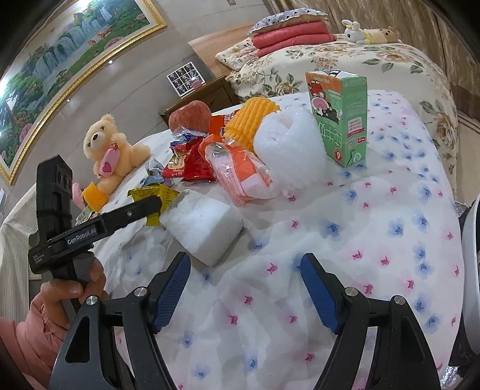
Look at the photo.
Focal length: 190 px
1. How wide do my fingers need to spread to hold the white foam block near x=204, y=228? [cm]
4.8 centimetres
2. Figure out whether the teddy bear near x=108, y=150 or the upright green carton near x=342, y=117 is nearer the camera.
the upright green carton
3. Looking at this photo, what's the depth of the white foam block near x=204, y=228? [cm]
14.1 centimetres
